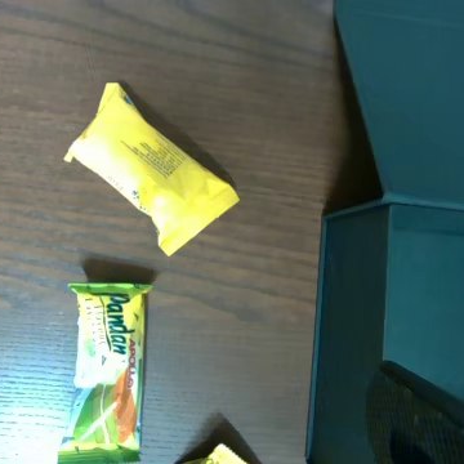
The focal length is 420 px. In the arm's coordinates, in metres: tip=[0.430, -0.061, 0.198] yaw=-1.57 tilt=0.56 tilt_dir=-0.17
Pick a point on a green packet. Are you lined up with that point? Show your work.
Green packet: at (103, 437)
Where the gripper would land: (140, 309)
Error right in the image ≈ -0.022 m
Error up in the image ≈ -0.083 m
Image right, in the arm's axes = (cos(yaw), sin(yaw)) = (cos(-1.57), sin(-1.57)) = (0.001, -1.000)
Image up, in the arm's axes = (-sin(yaw), cos(yaw)) = (1.000, 0.001)
Move = error right × image right + error up × image up = -0.022 × (0.001, -1.000) + (-0.083) × (1.000, 0.001) = (-0.083, 0.022) m
New position = tip + move = (0.430, -0.061) + (-0.083, 0.022) = (0.347, -0.039) m
Length of the move = √((-0.083)² + 0.022²) = 0.086 m
Lined up (within 0.02 m)? 0.086 ≥ 0.02, so no
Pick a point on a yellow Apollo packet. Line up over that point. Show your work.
Yellow Apollo packet: at (177, 192)
Where the gripper would land: (140, 309)
Error right in the image ≈ 0.023 m
Error up in the image ≈ 0.077 m
Image right, in the arm's axes = (cos(yaw), sin(yaw)) = (cos(-1.57), sin(-1.57)) = (0.001, -1.000)
Image up, in the arm's axes = (-sin(yaw), cos(yaw)) = (1.000, 0.001)
Move = error right × image right + error up × image up = 0.023 × (0.001, -1.000) + 0.077 × (1.000, 0.001) = (0.077, -0.023) m
New position = tip + move = (0.430, -0.061) + (0.077, -0.023) = (0.507, -0.084) m
Length of the move = √(0.077² + (-0.023)²) = 0.080 m
Lined up before moving (within 0.02 m)? 0.080 ≥ 0.02, so no
